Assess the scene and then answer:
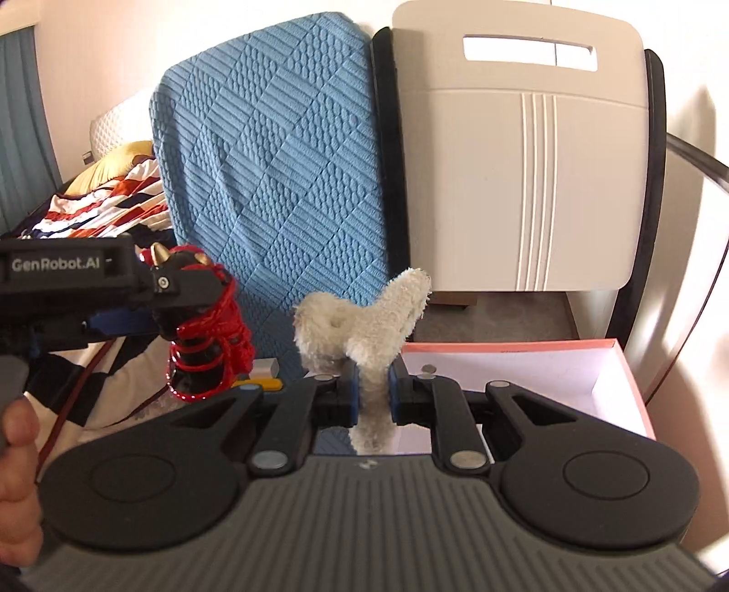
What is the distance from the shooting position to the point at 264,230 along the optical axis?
41.7cm

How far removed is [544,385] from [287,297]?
0.381 m

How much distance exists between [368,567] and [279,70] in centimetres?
40.2

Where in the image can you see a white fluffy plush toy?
(359, 319)

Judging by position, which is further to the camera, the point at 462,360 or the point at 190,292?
the point at 462,360

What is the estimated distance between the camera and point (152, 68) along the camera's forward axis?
115.1cm

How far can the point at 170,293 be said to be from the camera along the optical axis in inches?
5.43

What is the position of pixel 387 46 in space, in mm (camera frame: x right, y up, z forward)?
(16, 230, 267)

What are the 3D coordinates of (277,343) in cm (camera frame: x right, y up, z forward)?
(-14.9, -9.5, 51.8)

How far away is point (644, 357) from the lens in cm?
43.0

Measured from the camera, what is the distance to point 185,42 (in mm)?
1047

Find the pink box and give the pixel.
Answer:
[610, 383]

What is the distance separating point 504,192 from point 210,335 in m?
0.301

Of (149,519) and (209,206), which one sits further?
(209,206)

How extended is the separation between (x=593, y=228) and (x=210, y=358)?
386 millimetres

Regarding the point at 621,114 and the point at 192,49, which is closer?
the point at 621,114

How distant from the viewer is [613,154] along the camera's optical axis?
26.9 cm

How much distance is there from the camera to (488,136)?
11.70 inches

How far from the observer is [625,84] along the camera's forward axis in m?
0.227
